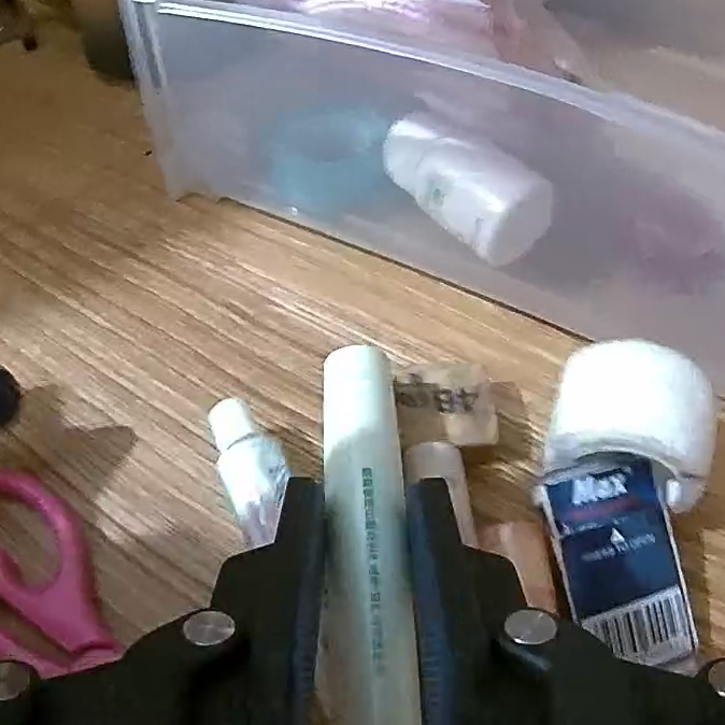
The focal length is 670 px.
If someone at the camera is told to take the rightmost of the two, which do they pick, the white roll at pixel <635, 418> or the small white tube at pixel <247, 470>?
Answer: the white roll
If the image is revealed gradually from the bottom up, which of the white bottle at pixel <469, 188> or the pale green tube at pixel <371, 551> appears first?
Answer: the pale green tube
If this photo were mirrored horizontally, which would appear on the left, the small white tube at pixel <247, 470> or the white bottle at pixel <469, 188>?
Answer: the white bottle
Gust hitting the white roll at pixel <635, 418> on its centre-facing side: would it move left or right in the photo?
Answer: right
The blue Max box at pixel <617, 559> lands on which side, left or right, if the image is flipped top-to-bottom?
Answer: right
